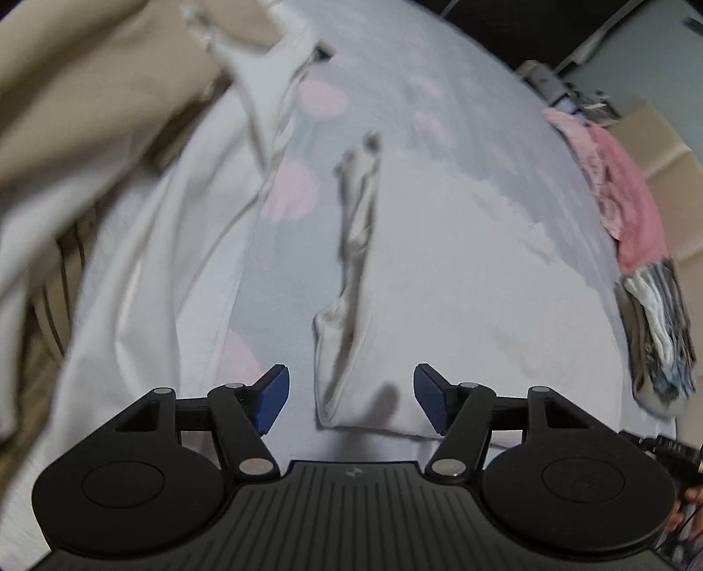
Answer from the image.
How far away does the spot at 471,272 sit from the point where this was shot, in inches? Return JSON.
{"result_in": 10.4}
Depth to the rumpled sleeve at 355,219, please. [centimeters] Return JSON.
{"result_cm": 21.6}
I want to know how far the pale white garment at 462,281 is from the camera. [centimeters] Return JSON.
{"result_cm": 25.3}
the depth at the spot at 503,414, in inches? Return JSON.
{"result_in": 3.4}
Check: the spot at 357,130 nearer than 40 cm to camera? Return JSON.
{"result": true}
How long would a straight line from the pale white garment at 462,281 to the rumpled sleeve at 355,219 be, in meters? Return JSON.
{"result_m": 0.103}
